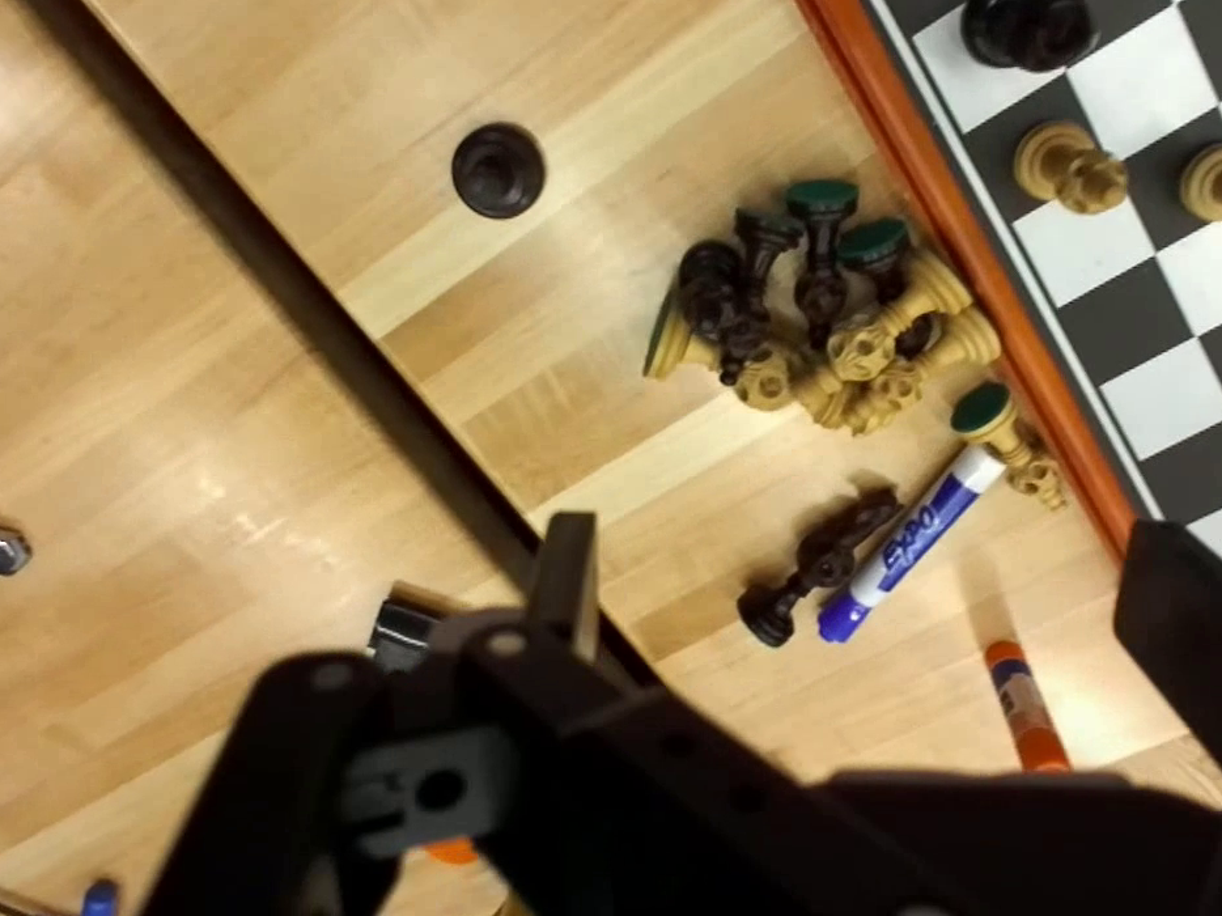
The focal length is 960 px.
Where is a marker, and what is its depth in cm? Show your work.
Location: (975, 469)
Edges: (821, 636), (990, 455)
Span in pixels = sqrt((990 - 821)**2 + (636 - 455)**2) = 248 px
Real span ~ 11.6 cm
Depth = focal length * real span / span in pixels = 960 * 11.6 / 248 = 44.9 cm
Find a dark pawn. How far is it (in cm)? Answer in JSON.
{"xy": [1027, 24], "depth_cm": 28.1}
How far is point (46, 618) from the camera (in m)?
0.503
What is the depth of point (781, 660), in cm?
48.0
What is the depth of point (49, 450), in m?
0.457
